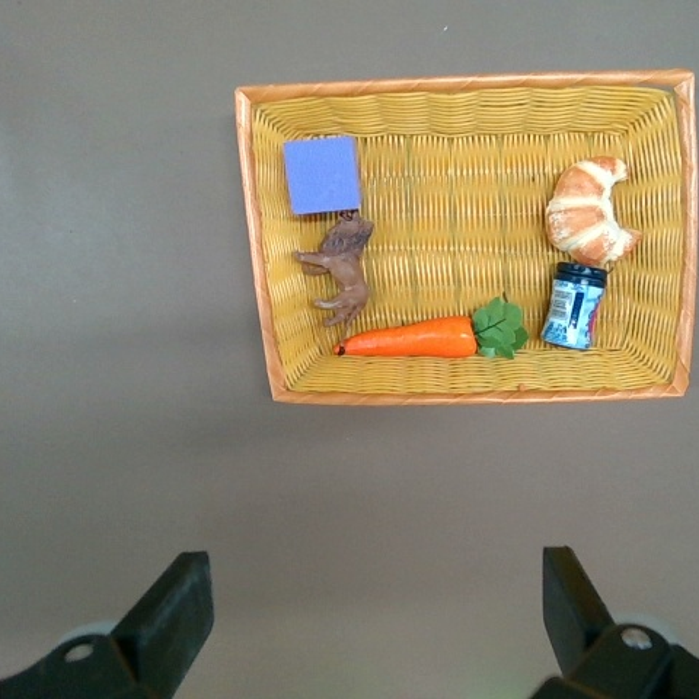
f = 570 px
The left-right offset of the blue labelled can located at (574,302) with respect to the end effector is 16.1 centimeters right.
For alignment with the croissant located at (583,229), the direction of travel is right.
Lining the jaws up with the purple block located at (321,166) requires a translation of 6.8 centimeters left and 18.0 centimeters up.
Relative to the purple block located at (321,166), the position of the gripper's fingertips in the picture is lower.
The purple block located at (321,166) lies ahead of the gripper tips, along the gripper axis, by 34.3 centimeters.
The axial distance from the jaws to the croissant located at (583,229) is 36.4 centimeters.
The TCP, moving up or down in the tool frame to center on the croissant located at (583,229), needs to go 13.0 centimeters up.
